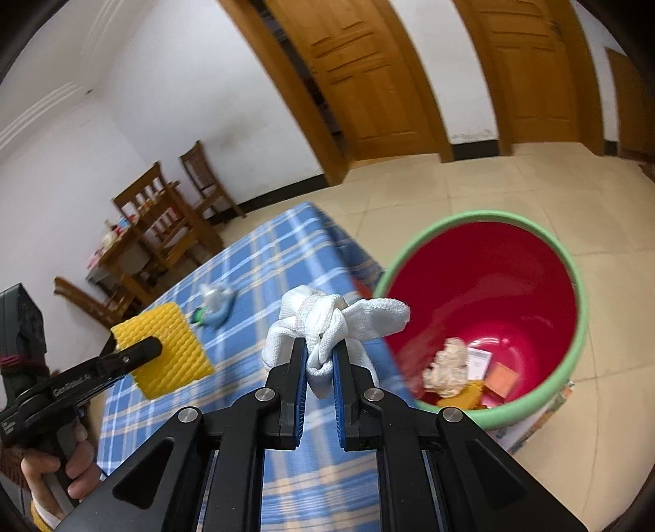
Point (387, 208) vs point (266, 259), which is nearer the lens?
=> Point (266, 259)
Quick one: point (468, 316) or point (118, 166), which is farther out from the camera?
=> Point (118, 166)
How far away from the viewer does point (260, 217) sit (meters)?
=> 2.182 m
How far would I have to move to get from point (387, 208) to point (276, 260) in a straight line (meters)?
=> 1.159 m
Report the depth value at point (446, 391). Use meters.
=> 0.327 m
